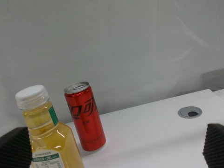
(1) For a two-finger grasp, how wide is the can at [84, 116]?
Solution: The can at [84, 116] is approximately 5.4cm in width.
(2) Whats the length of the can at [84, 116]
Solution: From one end to the other, the can at [84, 116] is roughly 15.0cm.
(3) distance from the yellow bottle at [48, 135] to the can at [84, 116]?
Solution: The real-world distance between the yellow bottle at [48, 135] and the can at [84, 116] is approximately 14.4cm.
